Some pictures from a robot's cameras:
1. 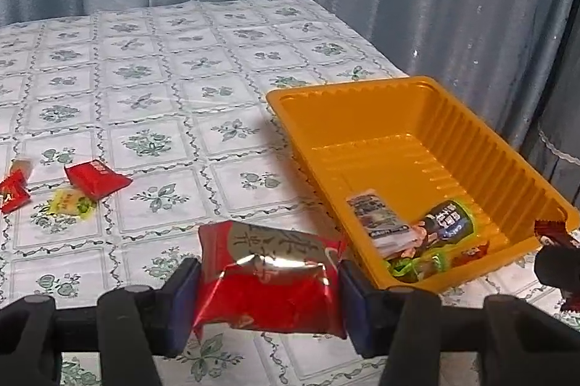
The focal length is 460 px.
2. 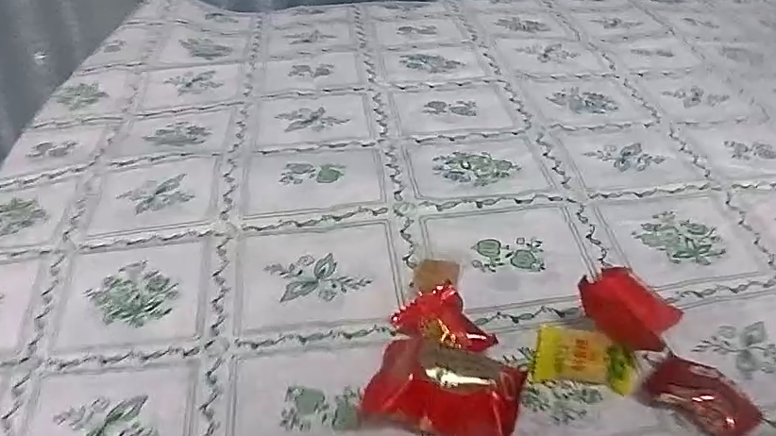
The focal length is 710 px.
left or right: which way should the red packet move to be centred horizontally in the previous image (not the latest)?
right

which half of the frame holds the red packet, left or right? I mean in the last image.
right

